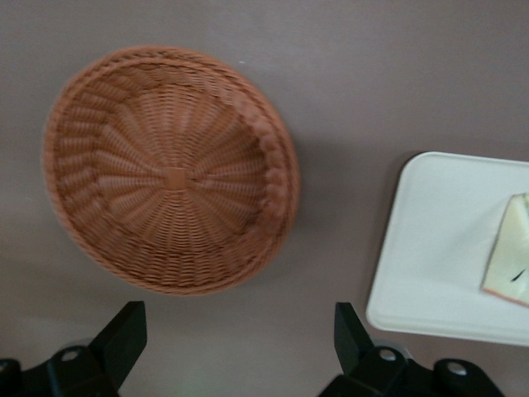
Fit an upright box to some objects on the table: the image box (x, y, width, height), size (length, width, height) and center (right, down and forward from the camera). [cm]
brown wicker basket: [44, 46, 255, 249], [28.0, 27.9, 6.0], [-10.5, -2.2, 38.7] cm

